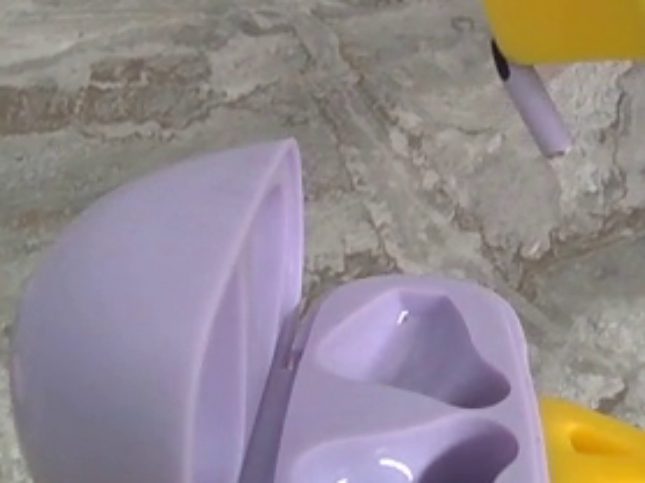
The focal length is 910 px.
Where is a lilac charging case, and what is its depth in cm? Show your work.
Location: (358, 442)
Opposite edges: (15, 405), (537, 405)
Apparent size = 537 - 15 = 522 px
Physical size ~ 3.7 cm
Distance from the camera = focal length * physical size / apparent size = 910 * 3.7 / 522 = 6.5 cm
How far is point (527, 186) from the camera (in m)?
0.39
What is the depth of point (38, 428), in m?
0.06
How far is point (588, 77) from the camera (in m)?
0.46
